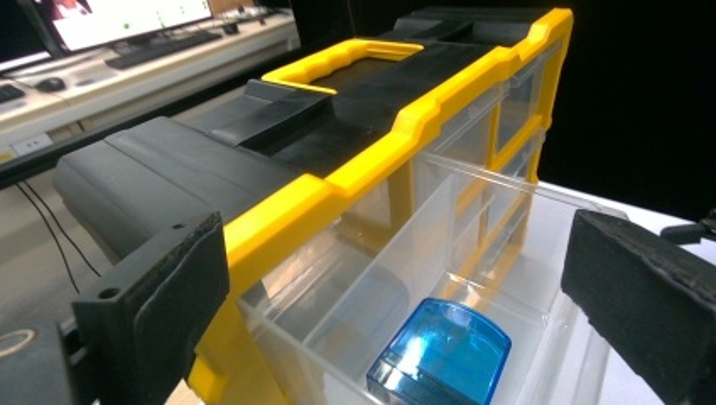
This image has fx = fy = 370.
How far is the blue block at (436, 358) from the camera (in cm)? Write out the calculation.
Actual span: about 5.1 cm
Endpoints: (390, 341), (497, 382)
Apparent span = sqrt((497 - 390)^2 + (382 - 341)^2) = 115 px
Depth = focal length * actual span / apparent span = 370 * 5.1 / 115 = 16.4 cm
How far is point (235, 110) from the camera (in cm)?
24.2
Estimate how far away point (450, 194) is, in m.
0.19
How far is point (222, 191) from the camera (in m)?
0.15
